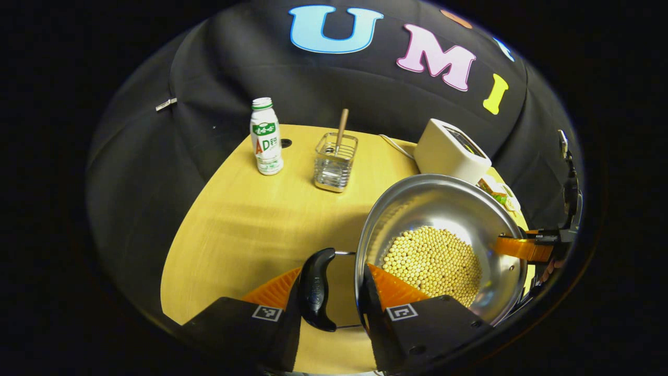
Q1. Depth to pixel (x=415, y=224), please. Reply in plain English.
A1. In this image, the depth of pixel (x=415, y=224) is roughly 20.6cm.

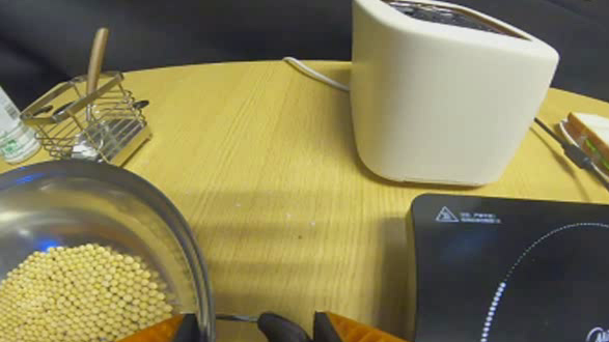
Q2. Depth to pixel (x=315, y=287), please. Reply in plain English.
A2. In this image, the depth of pixel (x=315, y=287) is roughly 19.0cm.

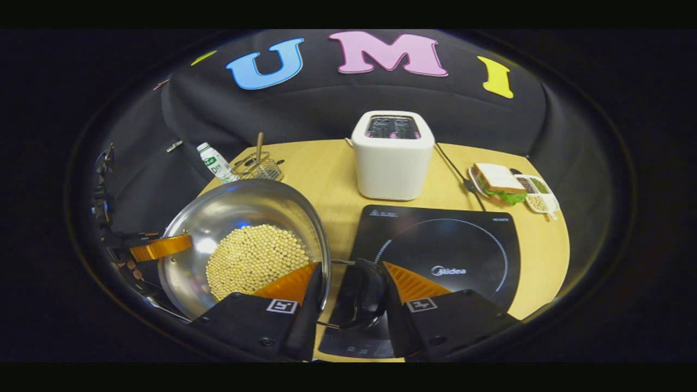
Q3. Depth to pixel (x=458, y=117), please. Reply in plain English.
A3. In this image, the depth of pixel (x=458, y=117) is roughly 39.7cm.

